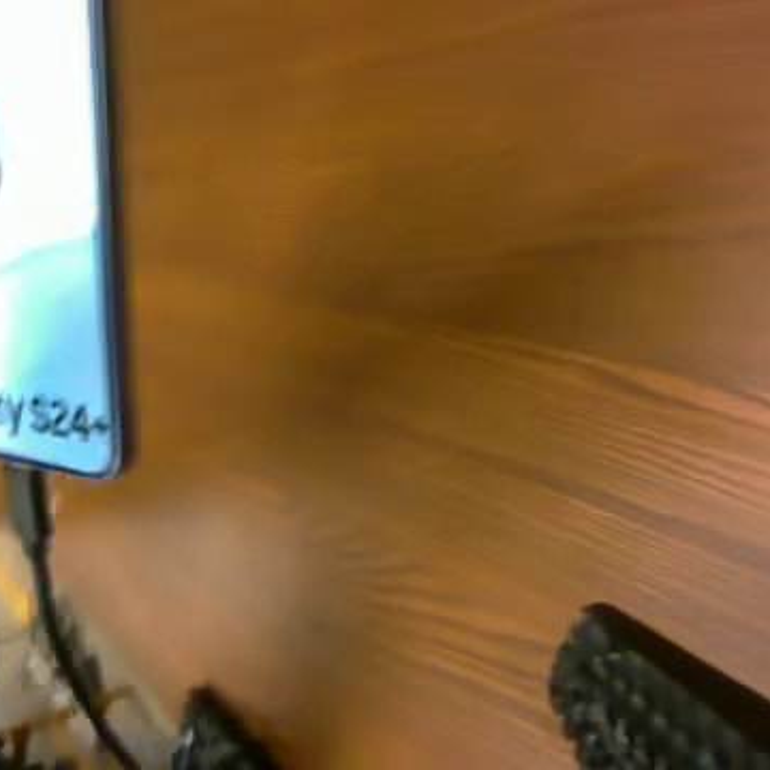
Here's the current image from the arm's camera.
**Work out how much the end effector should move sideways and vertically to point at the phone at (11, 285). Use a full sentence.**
Lining up the fingers on the phone at (11, 285) means moving them 6.5 cm left and 2.5 cm up.

